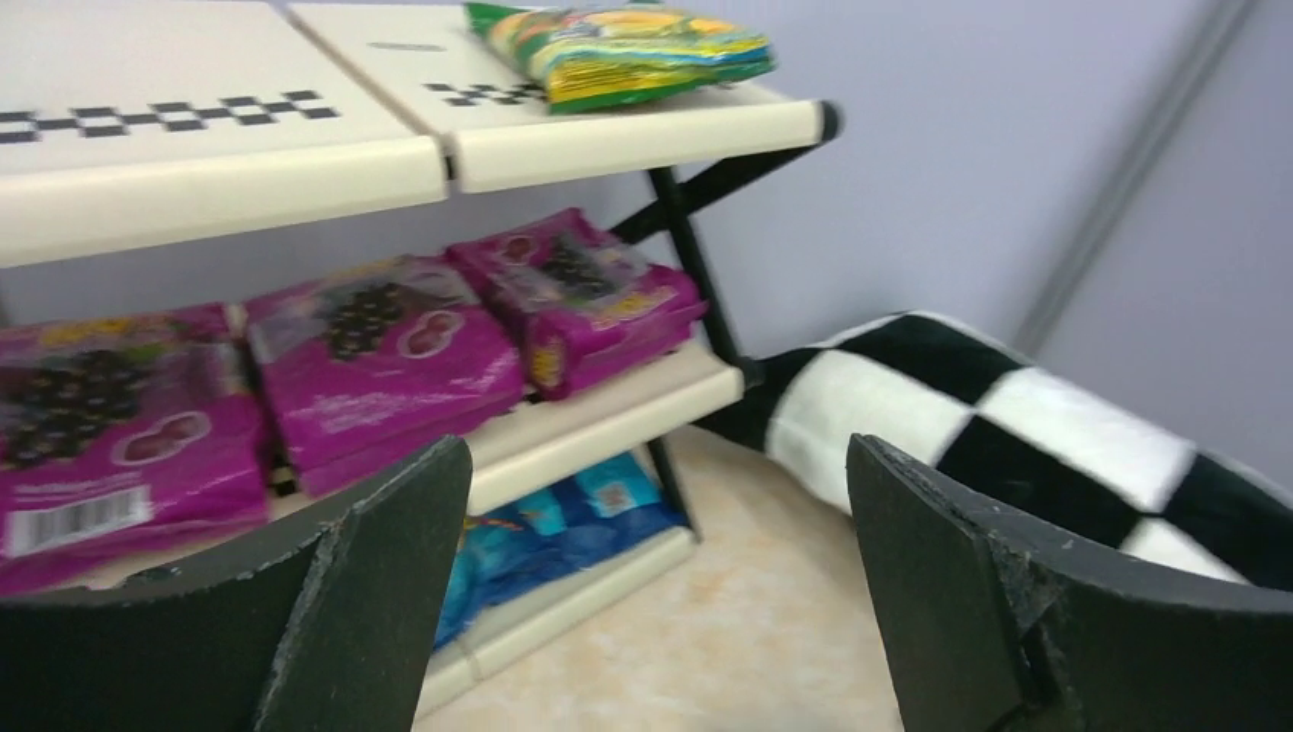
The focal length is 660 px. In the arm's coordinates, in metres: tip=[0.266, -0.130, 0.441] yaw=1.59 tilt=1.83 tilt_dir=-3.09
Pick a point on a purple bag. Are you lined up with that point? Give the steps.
Purple bag: at (131, 423)
Spot straight below the gripper: below the image
Error right in the image ≈ -0.234 m
Error up in the image ≈ 0.129 m
Image right, in the arm's axes = (cos(yaw), sin(yaw)) = (cos(1.59), sin(1.59)) = (-0.019, 1.000)
Image up, in the arm's axes = (-sin(yaw), cos(yaw)) = (-1.000, -0.019)
Move = error right * image right + error up * image up = -0.234 * (-0.019, 1.000) + 0.129 * (-1.000, -0.019) = (-0.125, -0.236) m
Goal = tip + move = (0.266, -0.130) + (-0.125, -0.236) = (0.141, -0.366) m
Distance to move = sqrt((-0.125)^2 + (-0.236)^2) = 0.267 m
Lined up (within 0.02 m)? 0.267 >= 0.02, so no
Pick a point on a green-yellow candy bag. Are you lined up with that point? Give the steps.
Green-yellow candy bag: at (621, 54)
Spot straight below the gripper: below the image
Error right in the image ≈ -0.022 m
Error up in the image ≈ 0.223 m
Image right, in the arm's axes = (cos(yaw), sin(yaw)) = (cos(1.59), sin(1.59)) = (-0.019, 1.000)
Image up, in the arm's axes = (-sin(yaw), cos(yaw)) = (-1.000, -0.019)
Move = error right * image right + error up * image up = -0.022 * (-0.019, 1.000) + 0.223 * (-1.000, -0.019) = (-0.223, -0.026) m
Goal = tip + move = (0.266, -0.130) + (-0.223, -0.026) = (0.043, -0.156) m
Distance to move = sqrt((-0.223)^2 + (-0.026)^2) = 0.225 m
Lined up (within 0.02 m)? 0.225 >= 0.02, so no
